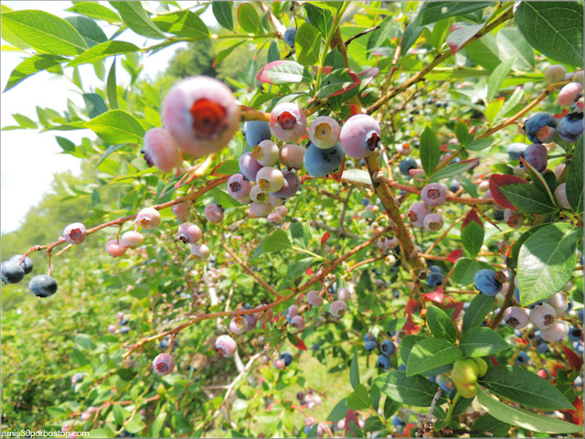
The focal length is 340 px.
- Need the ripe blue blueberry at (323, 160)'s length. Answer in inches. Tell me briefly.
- Around 0.5 inches, longest side.
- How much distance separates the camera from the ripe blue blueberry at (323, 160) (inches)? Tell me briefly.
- It's about 4.4 inches away.
